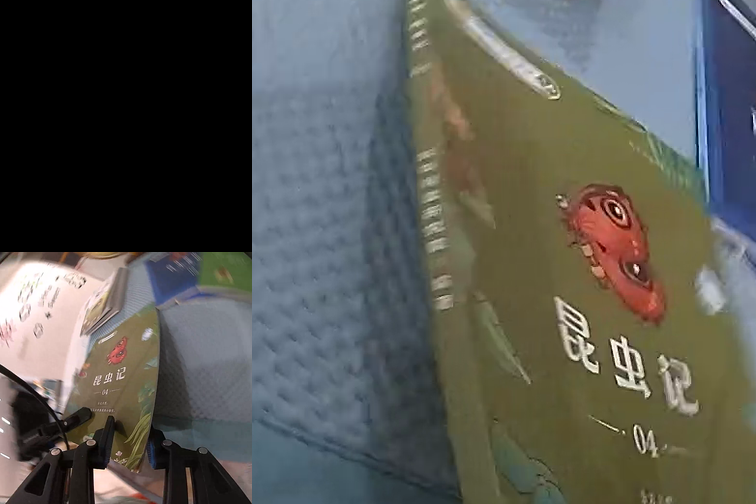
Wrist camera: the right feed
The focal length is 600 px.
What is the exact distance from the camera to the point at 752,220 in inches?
11.24

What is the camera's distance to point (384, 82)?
0.172 metres

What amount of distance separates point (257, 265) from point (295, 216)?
16 mm

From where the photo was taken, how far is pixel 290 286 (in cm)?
13.6

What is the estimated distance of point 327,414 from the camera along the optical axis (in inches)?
5.22

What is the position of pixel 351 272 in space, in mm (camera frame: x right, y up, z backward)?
(-39, -4, -148)

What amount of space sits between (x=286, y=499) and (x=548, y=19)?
0.644 ft

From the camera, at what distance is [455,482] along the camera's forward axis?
14.6cm

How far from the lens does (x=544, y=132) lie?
0.174 m

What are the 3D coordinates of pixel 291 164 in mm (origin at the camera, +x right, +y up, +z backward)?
(-54, 24, -145)

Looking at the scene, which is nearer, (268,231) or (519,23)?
(268,231)

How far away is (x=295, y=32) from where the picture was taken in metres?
0.157

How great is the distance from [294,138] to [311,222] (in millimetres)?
24

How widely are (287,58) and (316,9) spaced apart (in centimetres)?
2.2

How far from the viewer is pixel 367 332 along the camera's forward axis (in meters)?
0.146

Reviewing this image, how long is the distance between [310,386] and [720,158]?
22.5 cm

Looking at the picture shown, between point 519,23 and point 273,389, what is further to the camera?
point 519,23

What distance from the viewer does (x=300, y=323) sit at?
13.5cm

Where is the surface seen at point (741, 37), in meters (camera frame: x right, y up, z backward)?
(0.149, 0.150, -0.359)

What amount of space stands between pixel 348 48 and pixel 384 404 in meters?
0.102
